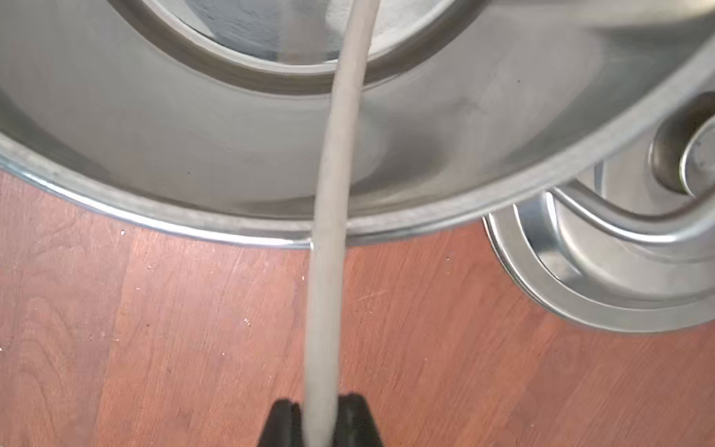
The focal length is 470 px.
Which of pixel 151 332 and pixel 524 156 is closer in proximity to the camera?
pixel 524 156

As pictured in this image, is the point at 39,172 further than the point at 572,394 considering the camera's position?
No

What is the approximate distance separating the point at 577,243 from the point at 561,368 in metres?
0.106

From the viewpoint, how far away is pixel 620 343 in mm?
376

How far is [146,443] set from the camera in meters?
0.371

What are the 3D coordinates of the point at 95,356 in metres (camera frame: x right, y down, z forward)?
(-0.187, 0.087, 0.334)

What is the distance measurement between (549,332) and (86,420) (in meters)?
0.350

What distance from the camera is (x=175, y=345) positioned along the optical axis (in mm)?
336

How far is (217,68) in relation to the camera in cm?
24.4

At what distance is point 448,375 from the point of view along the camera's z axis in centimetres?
37.2

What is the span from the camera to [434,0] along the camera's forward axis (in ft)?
0.799

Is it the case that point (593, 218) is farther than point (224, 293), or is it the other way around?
point (224, 293)

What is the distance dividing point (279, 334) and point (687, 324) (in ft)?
0.971

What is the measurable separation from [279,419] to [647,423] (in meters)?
0.422

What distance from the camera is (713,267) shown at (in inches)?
13.29

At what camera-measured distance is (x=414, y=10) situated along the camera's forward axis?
0.803 ft

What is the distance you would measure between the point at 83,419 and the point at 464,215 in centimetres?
36.0

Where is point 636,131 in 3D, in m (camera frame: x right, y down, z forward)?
(0.066, -0.021, 0.113)

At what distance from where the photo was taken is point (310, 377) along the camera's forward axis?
0.088m

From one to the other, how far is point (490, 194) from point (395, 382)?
10.90 inches

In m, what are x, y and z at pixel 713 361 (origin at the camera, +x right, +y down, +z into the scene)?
(0.271, 0.095, 0.391)

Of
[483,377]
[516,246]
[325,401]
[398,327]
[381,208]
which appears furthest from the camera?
[483,377]

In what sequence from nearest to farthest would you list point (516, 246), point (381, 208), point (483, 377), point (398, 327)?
point (381, 208), point (516, 246), point (398, 327), point (483, 377)
